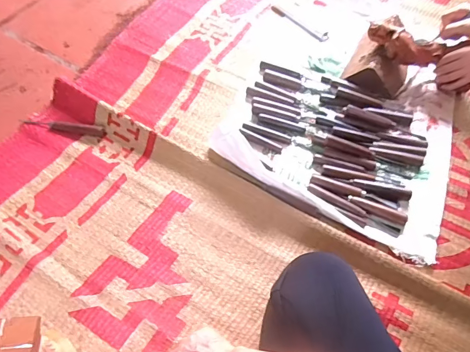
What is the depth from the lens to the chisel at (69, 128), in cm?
79.5
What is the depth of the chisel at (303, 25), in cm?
97.5
